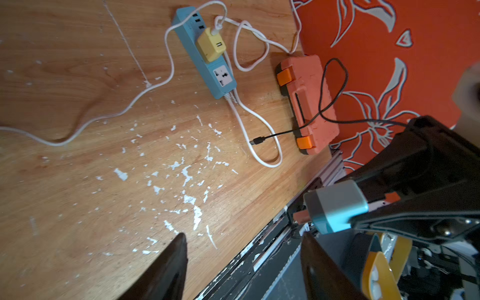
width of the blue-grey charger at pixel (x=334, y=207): 2 inches
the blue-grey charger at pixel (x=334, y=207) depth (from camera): 6 inches
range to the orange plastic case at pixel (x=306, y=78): 20 inches
